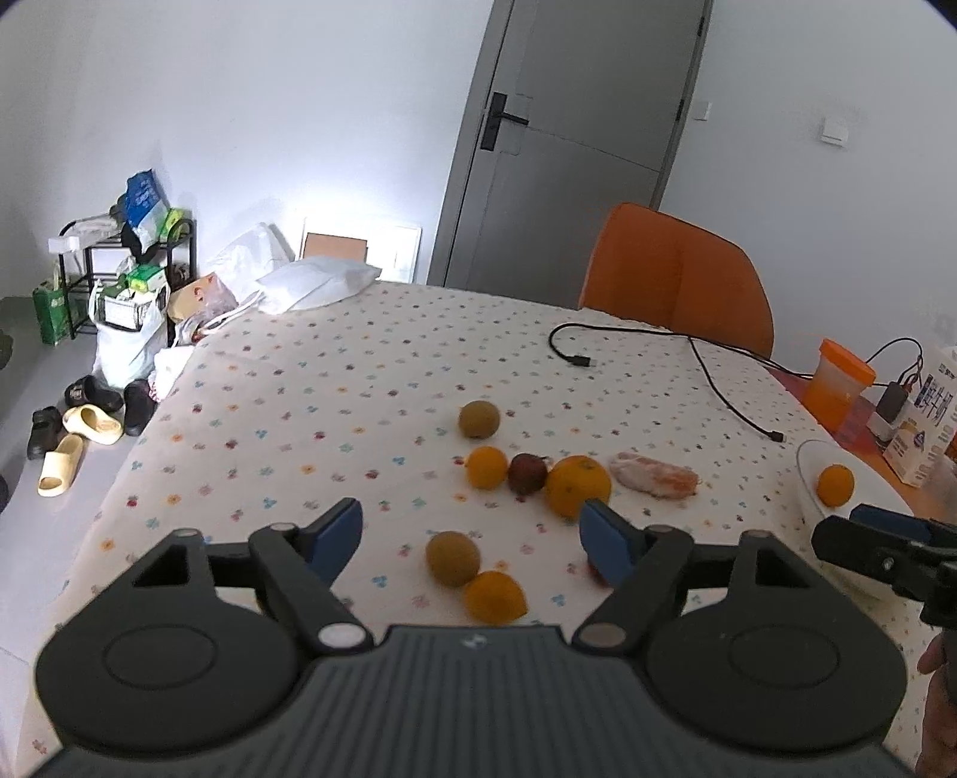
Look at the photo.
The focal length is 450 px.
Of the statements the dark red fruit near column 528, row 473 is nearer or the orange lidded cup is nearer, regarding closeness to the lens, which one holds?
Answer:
The dark red fruit is nearer.
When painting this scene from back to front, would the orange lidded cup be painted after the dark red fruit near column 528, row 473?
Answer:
No.
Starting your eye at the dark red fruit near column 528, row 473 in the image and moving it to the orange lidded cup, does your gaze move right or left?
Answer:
Right.
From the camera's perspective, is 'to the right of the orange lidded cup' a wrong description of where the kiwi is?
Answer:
Yes.
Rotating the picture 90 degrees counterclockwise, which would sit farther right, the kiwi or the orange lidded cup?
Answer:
The kiwi.
